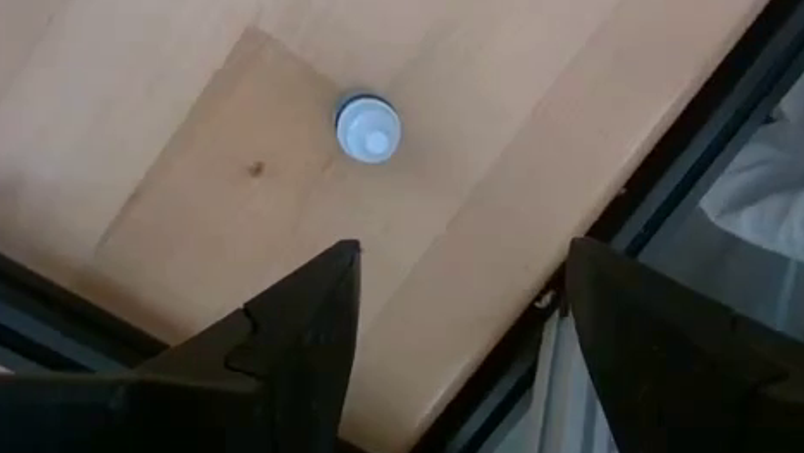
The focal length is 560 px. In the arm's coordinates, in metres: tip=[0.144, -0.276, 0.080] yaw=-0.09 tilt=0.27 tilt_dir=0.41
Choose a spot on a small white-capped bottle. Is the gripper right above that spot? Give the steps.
Small white-capped bottle: pixel (369, 131)
Going straight down, the gripper lands at: (365, 165)
Error right in the image ≈ -0.006 m
Error up in the image ≈ 0.018 m
Image right, in the arm's axes = (cos(yaw), sin(yaw)) = (cos(-0.09), sin(-0.09)) = (0.996, -0.090)
Image up, in the arm's axes = (-sin(yaw), cos(yaw)) = (0.090, 0.996)
Move = error right × image right + error up × image up = -0.006 × (0.996, -0.090) + 0.018 × (0.090, 0.996) = (-0.004, 0.018) m
Target = tip + move = (0.144, -0.276) + (-0.004, 0.018) = (0.140, -0.258) m
Distance to move = √((-0.004)² + 0.018²) = 0.018 m
Lined up (within 0.02 m)? 0.018 < 0.02, so yes
